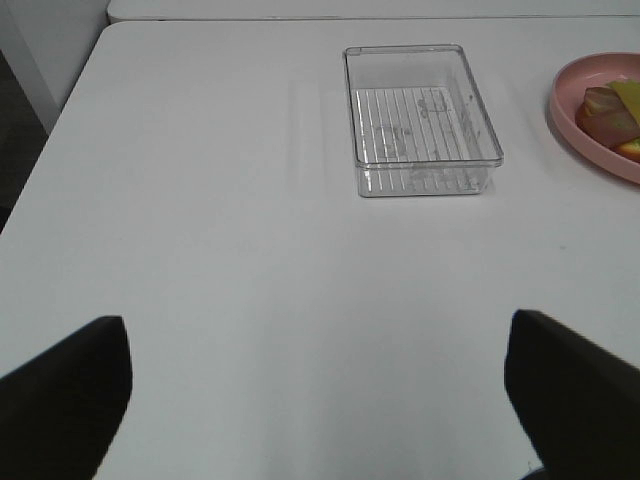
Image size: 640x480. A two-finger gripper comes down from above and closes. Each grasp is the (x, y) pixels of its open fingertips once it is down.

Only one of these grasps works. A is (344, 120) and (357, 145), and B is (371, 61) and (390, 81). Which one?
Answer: B

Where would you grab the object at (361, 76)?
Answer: [[332, 128], [368, 129]]

